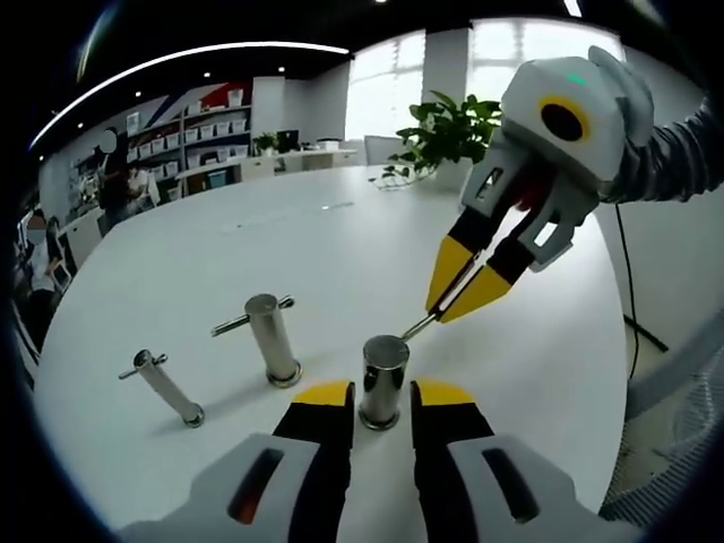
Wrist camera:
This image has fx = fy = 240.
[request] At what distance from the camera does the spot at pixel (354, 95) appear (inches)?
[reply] 129.2
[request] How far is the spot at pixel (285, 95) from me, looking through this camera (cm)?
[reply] 381.6
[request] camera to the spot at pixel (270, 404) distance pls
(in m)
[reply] 0.130
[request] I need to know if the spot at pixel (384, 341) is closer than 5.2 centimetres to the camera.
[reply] no
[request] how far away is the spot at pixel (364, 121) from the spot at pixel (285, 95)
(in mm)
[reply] 2332
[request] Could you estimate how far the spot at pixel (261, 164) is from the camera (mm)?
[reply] 2258
